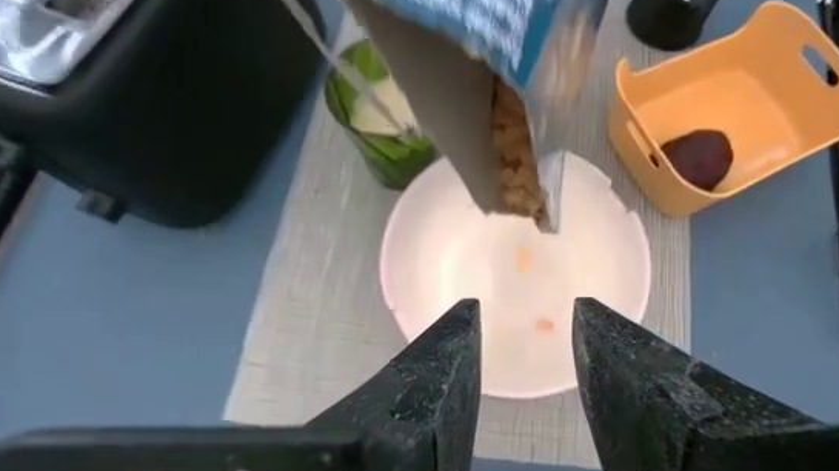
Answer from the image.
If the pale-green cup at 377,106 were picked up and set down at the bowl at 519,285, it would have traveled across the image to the right.
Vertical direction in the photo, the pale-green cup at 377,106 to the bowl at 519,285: down.
